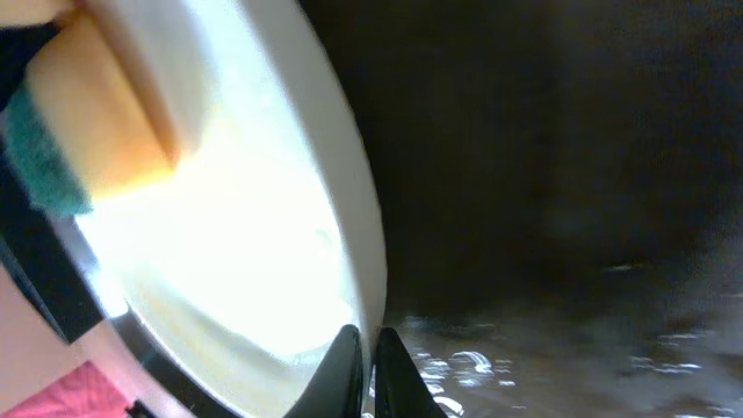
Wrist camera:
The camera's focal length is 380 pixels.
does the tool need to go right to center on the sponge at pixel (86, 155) Nope
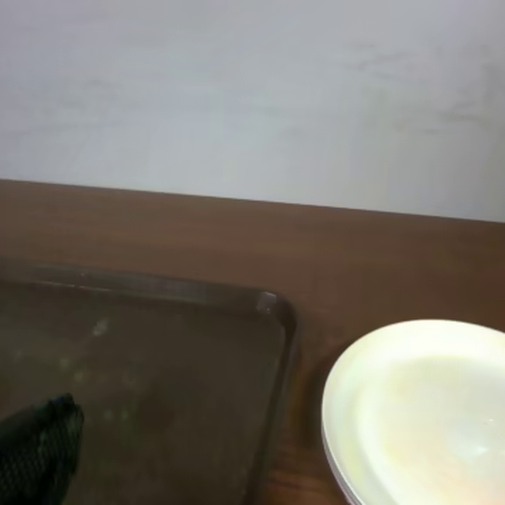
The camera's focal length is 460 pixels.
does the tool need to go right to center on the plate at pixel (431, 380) Yep
